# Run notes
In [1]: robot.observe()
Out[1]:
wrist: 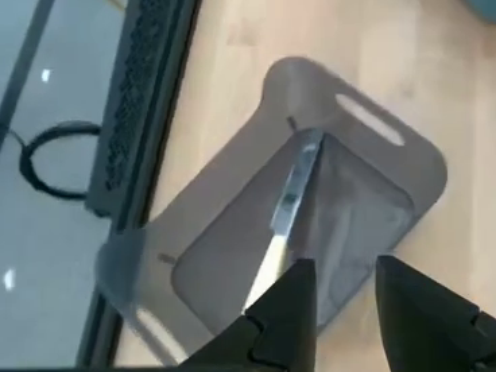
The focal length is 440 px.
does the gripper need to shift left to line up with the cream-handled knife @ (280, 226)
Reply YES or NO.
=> YES
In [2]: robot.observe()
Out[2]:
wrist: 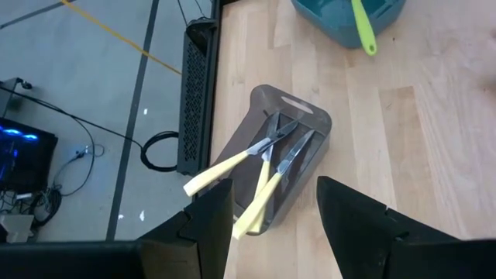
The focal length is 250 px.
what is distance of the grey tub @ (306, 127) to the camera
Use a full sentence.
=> The grey tub @ (306, 127) is at a depth of 423 mm.
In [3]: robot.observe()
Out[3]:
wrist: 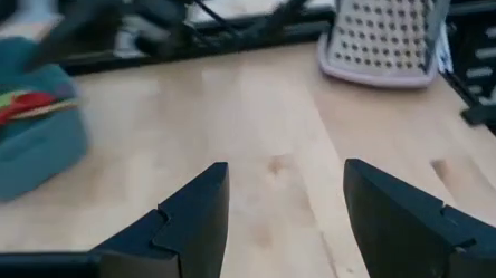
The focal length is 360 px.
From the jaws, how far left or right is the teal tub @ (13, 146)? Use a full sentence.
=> The left/right gap between the gripper fingers and the teal tub @ (13, 146) measures 236 mm to the left.
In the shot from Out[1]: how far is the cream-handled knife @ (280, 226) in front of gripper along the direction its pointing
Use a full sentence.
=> Along where the gripper points, the separation between its tips and the cream-handled knife @ (280, 226) is 184 mm.
